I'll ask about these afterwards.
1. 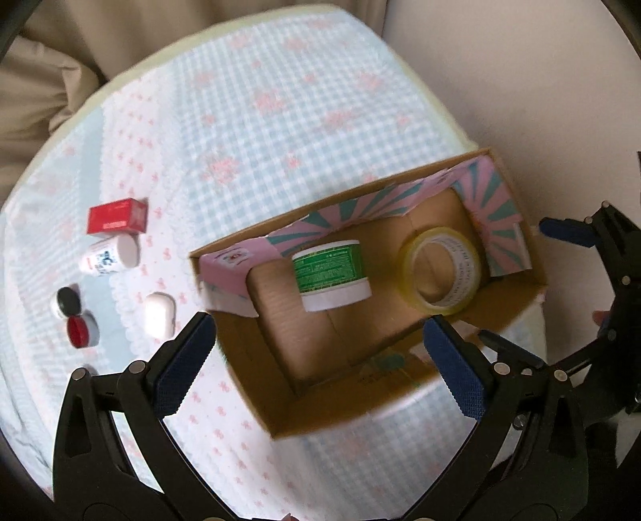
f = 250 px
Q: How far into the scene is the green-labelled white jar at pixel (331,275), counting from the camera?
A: It's roughly 0.177 m from the lens.
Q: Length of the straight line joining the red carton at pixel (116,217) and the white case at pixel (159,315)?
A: That's roughly 0.122 m.
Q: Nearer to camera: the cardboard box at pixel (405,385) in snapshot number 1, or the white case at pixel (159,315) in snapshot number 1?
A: Going with the cardboard box.
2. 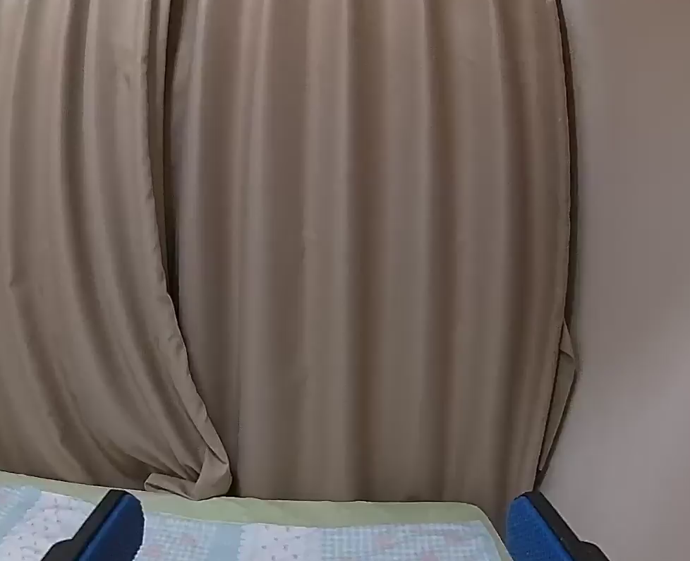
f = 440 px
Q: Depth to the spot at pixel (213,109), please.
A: 0.896 m or so.
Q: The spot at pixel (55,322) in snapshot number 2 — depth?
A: 0.912 m, roughly.
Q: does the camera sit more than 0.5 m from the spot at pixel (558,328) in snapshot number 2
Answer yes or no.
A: Yes.
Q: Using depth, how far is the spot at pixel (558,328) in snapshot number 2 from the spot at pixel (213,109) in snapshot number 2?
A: Somewhere around 0.894 m.
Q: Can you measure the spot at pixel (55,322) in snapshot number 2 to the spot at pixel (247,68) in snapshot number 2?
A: It's about 0.760 m.
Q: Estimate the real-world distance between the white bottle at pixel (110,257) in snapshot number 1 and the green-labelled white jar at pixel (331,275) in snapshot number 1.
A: 0.251 m
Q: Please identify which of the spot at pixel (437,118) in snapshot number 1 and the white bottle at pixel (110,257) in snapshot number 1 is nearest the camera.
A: It looks like the white bottle at pixel (110,257) in snapshot number 1 is nearer.
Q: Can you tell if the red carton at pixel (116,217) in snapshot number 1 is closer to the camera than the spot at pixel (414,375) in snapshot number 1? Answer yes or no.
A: No.
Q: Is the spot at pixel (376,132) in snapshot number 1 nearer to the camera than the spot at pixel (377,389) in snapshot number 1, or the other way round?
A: The spot at pixel (377,389) in snapshot number 1.
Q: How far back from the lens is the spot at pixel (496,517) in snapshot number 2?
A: 0.971 m, roughly.
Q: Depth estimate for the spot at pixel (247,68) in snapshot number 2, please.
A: Approximately 0.885 m.
